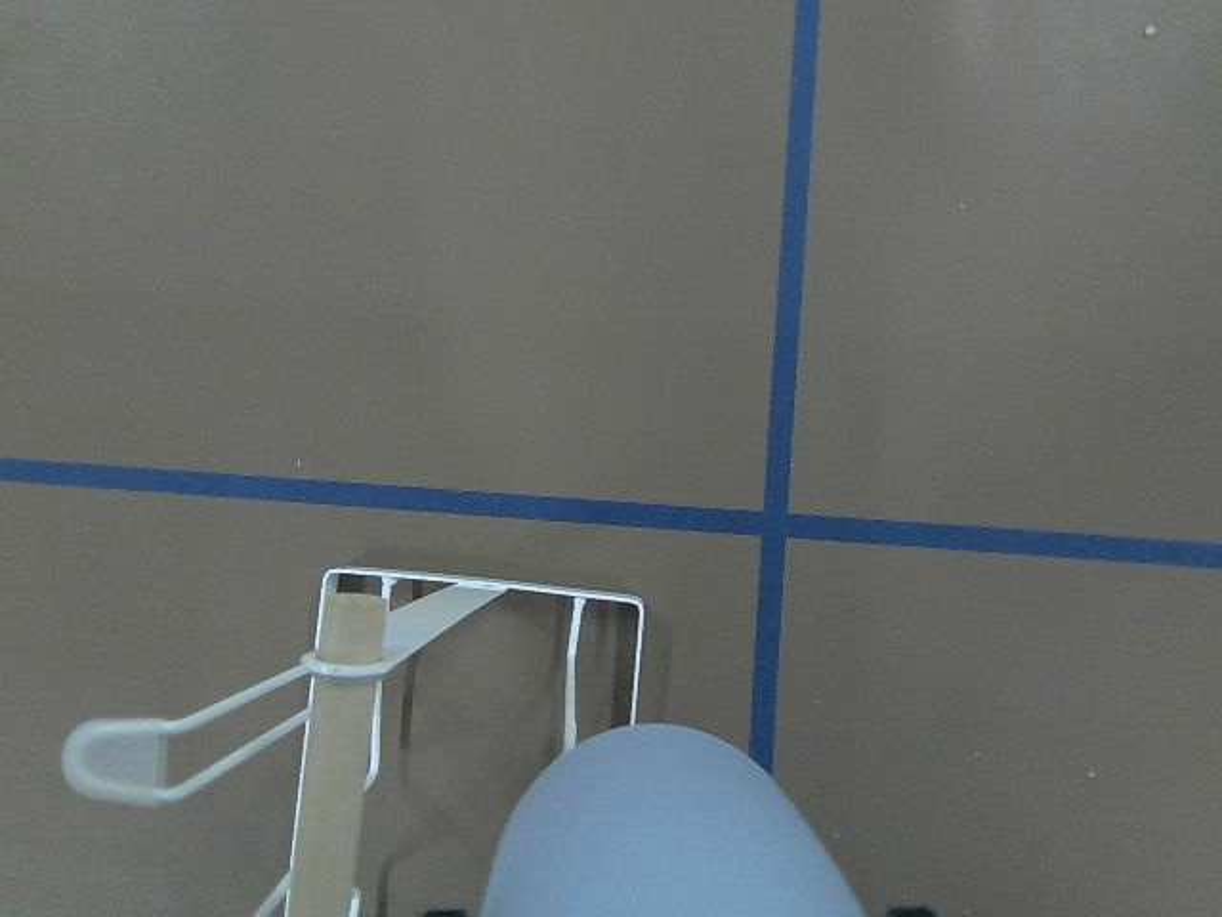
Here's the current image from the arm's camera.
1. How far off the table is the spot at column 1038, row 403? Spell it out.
zero centimetres
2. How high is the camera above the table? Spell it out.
thirty-seven centimetres
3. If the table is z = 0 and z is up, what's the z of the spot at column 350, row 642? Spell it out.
seventeen centimetres
